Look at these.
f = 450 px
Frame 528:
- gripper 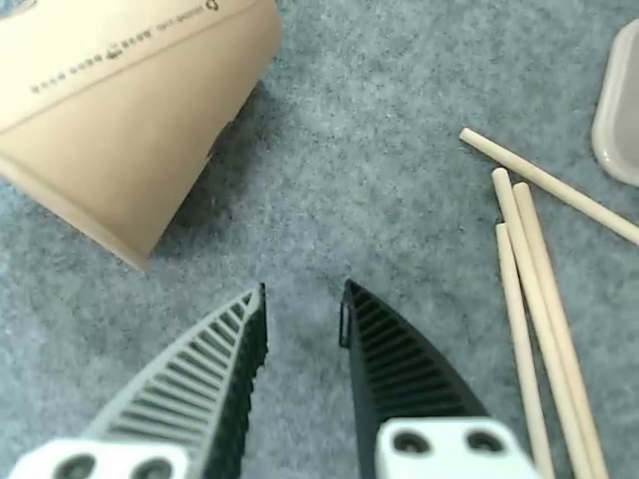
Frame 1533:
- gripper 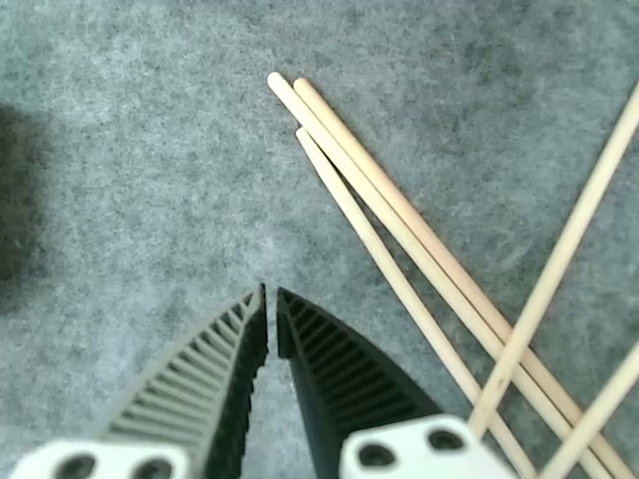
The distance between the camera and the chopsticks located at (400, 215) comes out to 15.3 cm.
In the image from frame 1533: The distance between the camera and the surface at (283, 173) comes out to 15.7 cm.
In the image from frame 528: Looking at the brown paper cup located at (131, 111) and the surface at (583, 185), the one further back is the surface at (583, 185).
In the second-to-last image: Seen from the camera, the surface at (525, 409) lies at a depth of 15.9 cm.
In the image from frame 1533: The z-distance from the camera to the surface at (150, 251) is 16.0 cm.
